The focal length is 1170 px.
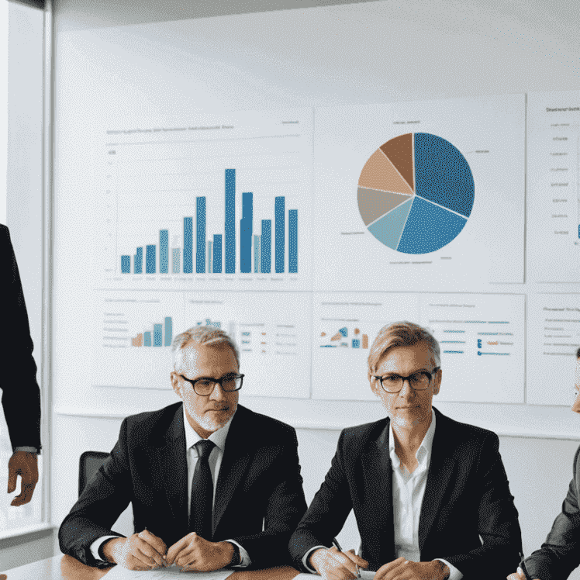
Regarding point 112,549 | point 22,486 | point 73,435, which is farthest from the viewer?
point 73,435

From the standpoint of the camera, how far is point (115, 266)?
6125 mm

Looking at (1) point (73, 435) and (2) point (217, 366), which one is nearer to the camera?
(2) point (217, 366)

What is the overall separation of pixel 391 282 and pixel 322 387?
1.99 ft

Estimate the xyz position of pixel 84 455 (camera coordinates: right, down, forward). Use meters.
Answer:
(-0.66, 0.53, 3.74)

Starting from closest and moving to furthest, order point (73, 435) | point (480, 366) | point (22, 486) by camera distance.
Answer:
point (22, 486) → point (480, 366) → point (73, 435)

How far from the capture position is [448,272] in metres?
5.37

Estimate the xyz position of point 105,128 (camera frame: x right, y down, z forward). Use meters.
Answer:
(-0.97, -0.85, 6.16)

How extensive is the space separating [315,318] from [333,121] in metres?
0.94

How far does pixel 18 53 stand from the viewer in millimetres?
6308

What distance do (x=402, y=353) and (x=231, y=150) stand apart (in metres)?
2.87

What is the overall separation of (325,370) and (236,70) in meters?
1.56

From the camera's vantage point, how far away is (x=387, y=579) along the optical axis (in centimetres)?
259

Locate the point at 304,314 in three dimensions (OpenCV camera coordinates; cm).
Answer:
(7, 12, 566)

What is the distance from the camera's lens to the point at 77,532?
303 centimetres

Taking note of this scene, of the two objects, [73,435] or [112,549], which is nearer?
[112,549]

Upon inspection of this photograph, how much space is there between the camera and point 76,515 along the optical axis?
3.17 metres

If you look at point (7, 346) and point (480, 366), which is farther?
point (480, 366)

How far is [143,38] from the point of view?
6.07 metres

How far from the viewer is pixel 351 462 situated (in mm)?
3284

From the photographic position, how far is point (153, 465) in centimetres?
333

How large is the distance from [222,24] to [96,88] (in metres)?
0.80

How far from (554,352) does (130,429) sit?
239 cm
